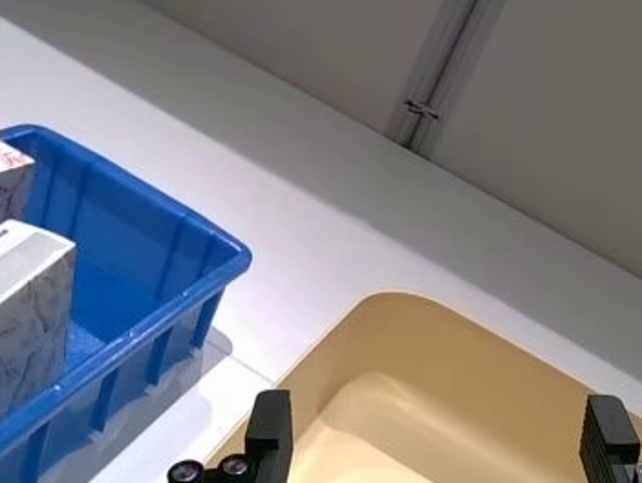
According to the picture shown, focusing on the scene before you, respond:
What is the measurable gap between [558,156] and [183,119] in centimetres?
43.6

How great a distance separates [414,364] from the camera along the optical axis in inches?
19.10

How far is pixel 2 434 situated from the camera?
289 mm

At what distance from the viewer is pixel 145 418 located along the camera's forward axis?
41.6cm

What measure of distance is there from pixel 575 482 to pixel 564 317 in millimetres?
255

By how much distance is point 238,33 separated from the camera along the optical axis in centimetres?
96.8

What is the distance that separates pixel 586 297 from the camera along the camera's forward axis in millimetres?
748

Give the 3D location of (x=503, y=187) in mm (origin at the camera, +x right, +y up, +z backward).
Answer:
(230, 68, -887)

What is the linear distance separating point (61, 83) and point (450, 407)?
0.49m

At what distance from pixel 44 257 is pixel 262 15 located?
27.06 inches

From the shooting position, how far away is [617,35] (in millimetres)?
771

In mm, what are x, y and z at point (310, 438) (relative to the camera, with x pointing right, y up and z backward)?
(-6, -118, -440)

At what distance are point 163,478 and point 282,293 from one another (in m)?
0.20

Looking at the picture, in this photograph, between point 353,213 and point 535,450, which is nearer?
point 535,450

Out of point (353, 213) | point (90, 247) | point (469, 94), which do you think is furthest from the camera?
point (469, 94)

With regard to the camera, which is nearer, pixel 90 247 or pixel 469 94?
pixel 90 247

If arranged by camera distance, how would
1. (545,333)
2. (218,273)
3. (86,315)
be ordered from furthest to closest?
(545,333) → (86,315) → (218,273)

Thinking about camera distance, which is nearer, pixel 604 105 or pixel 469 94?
pixel 604 105

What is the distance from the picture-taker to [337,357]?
44.0 centimetres

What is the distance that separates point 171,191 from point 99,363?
1.028 feet

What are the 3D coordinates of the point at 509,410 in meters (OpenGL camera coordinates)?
(0.125, -0.112, -0.469)

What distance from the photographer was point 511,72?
83.5 cm

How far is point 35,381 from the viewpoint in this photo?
1.155ft
